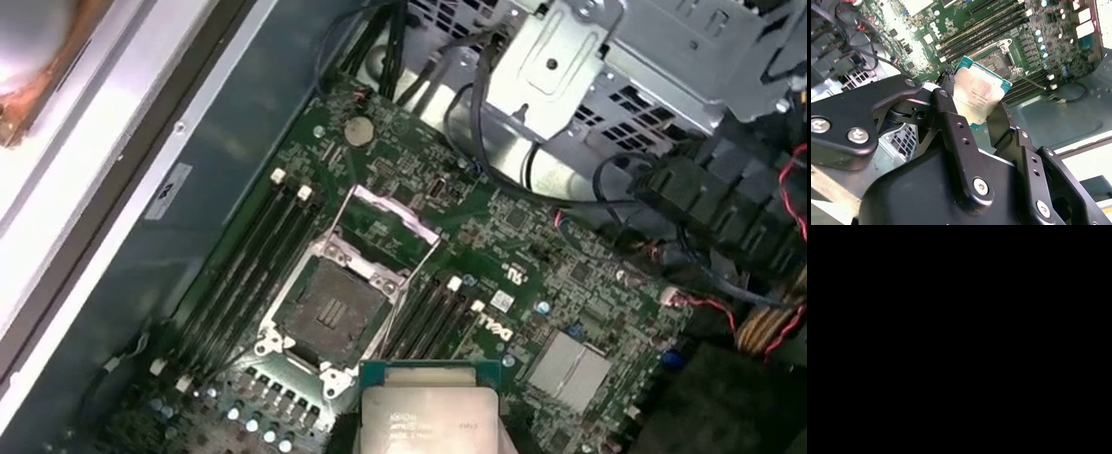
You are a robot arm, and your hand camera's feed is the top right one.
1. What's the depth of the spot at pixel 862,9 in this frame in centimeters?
28.9 cm
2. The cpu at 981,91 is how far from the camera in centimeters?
15.2 cm
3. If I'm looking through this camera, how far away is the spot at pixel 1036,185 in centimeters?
7.9 cm
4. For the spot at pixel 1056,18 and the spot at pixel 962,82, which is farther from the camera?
The spot at pixel 1056,18
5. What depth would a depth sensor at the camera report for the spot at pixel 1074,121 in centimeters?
26.5 cm
